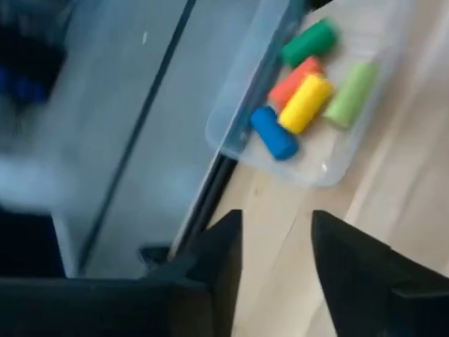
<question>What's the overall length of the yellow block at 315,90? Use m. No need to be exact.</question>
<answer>0.06 meters.</answer>
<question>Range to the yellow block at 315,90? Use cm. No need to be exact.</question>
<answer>31 centimeters.</answer>
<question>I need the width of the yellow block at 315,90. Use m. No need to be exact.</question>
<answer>0.03 meters.</answer>
